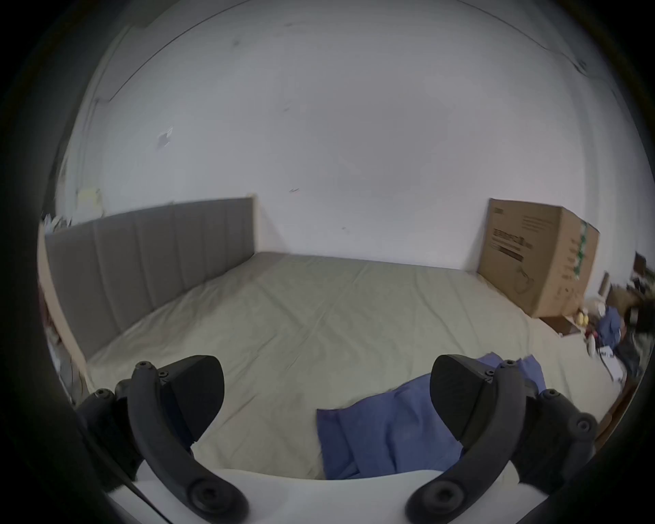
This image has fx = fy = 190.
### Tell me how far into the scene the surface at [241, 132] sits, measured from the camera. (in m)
The range from the camera to the surface at [241, 132] is 1.027 m.

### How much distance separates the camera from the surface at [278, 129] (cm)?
The estimated depth of the surface at [278, 129] from the camera is 99.5 cm.

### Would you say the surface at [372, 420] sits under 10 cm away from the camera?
no

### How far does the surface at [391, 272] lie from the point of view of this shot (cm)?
From where the picture was taken, the surface at [391, 272] is about 95.8 cm away.

